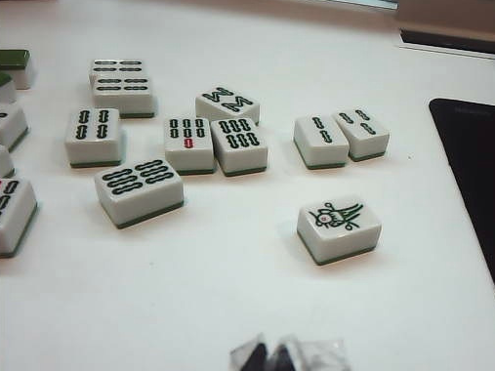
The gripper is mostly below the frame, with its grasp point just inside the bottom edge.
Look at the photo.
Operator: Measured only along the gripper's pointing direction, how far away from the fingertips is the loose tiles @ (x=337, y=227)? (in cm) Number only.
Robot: 15.6
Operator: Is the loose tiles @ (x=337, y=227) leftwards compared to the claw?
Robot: No.
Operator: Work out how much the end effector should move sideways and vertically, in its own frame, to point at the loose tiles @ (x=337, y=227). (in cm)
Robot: 2.2 to the right; 7.2 down
